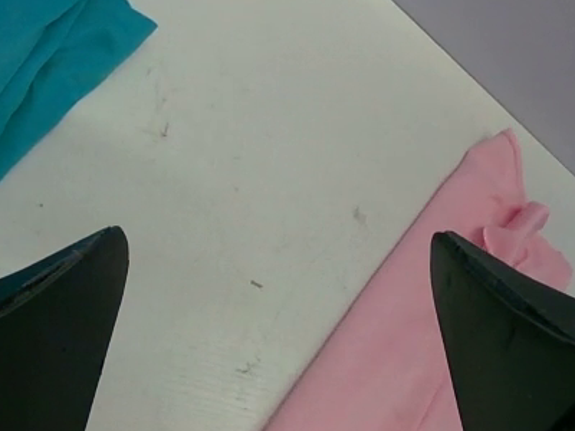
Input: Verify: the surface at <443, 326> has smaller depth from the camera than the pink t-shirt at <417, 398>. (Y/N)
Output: Y.
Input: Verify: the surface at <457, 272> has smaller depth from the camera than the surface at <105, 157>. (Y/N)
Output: Y.
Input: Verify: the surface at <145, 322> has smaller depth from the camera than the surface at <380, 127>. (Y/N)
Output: Y.
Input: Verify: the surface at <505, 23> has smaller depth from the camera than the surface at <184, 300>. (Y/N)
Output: N.
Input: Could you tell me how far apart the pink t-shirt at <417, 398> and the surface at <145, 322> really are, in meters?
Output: 0.264 m.
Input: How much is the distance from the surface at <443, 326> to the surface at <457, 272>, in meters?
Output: 0.021 m.
